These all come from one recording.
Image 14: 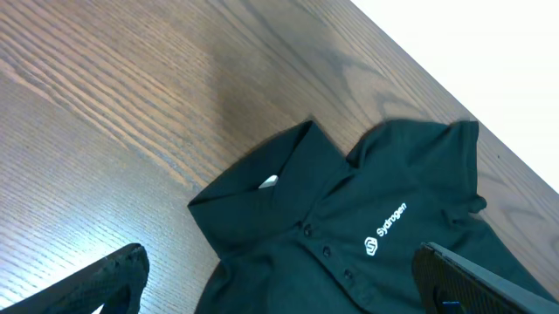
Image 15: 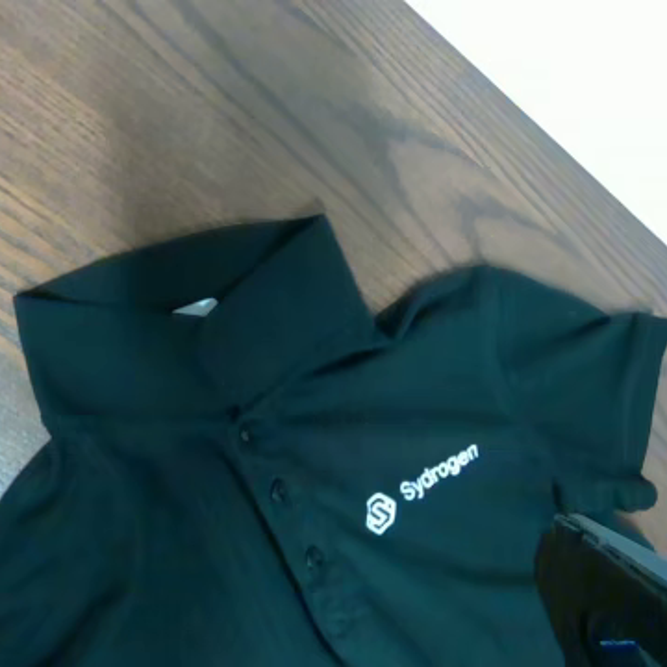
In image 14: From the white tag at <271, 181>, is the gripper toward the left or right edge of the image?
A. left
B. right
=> B. right
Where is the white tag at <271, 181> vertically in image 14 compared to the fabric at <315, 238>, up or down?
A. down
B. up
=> B. up
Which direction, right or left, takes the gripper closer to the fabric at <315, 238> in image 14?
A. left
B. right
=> B. right
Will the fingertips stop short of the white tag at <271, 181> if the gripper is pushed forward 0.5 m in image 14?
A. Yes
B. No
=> B. No
